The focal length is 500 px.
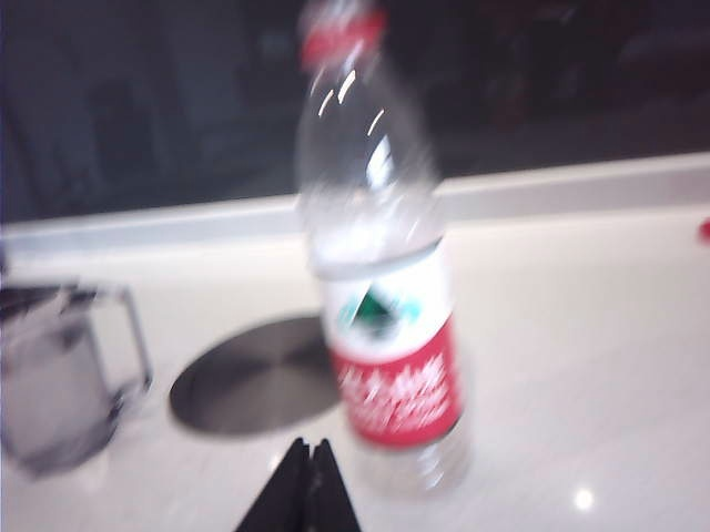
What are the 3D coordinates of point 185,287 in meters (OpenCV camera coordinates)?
(-0.213, 0.028, 0.615)

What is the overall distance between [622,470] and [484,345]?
140 mm

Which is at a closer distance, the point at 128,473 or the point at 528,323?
the point at 128,473

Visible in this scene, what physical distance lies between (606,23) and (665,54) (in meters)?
0.065

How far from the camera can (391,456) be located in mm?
248

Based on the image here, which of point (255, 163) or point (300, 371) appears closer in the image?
point (300, 371)

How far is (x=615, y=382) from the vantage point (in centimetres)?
31.6

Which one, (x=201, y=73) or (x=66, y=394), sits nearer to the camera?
(x=66, y=394)

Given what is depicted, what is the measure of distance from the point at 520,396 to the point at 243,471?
6.92 inches

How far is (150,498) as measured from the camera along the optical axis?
293 millimetres

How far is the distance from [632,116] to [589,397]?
0.355m

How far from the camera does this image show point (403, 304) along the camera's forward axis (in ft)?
0.676

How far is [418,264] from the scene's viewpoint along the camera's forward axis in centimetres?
20.1

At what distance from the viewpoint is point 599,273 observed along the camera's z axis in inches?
18.06

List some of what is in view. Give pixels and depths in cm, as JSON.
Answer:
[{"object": "mug", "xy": [56, 377], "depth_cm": 31.1}, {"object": "bottle", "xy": [383, 298], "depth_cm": 20.4}]

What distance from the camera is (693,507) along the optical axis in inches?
8.93

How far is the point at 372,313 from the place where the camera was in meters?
0.208

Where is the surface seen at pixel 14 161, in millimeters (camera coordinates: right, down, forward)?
(-569, -170, 832)
